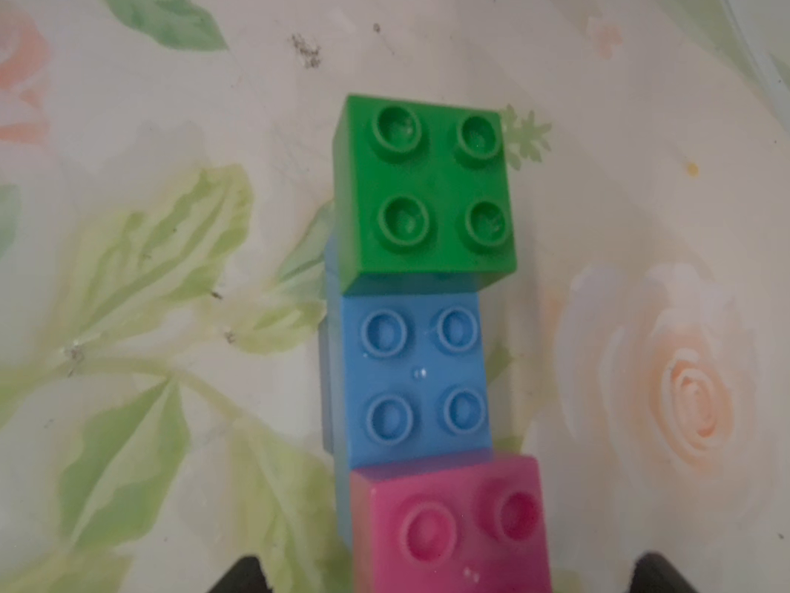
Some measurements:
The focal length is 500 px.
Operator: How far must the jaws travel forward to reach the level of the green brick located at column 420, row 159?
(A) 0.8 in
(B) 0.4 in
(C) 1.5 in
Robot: (C)
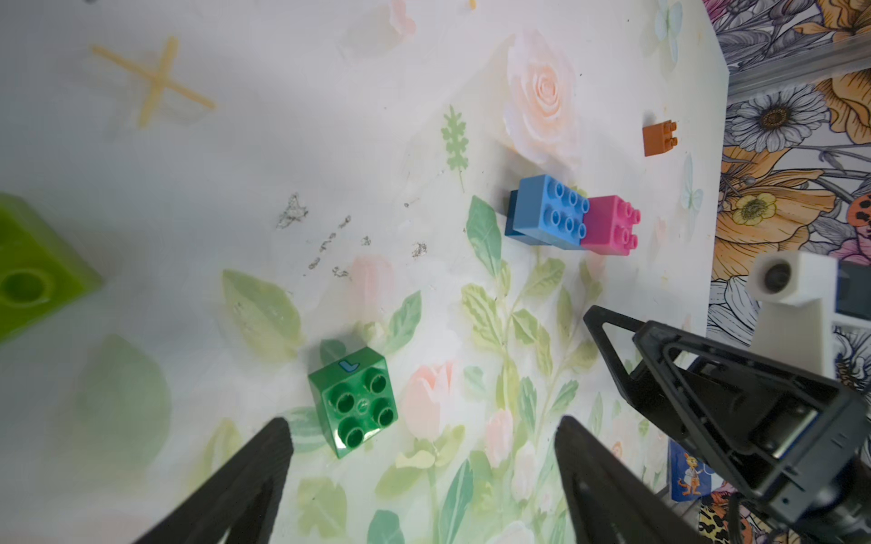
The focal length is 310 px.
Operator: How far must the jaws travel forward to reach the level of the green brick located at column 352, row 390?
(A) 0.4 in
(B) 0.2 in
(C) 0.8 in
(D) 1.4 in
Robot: (D)
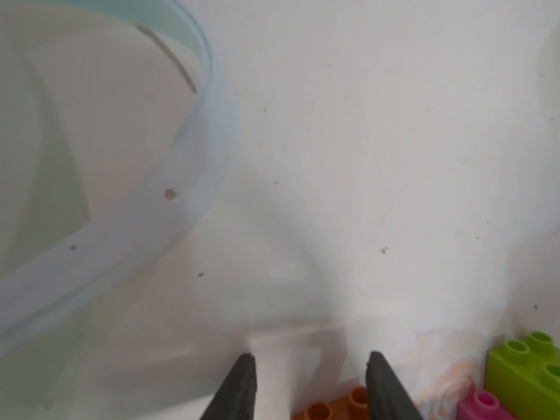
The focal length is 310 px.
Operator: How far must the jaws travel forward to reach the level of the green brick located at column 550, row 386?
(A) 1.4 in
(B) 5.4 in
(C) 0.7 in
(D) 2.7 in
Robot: (C)
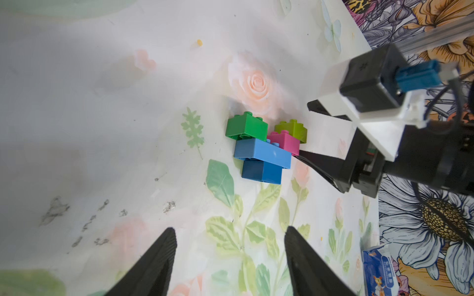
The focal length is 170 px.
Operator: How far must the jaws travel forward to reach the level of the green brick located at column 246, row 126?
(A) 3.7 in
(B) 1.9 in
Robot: (A)
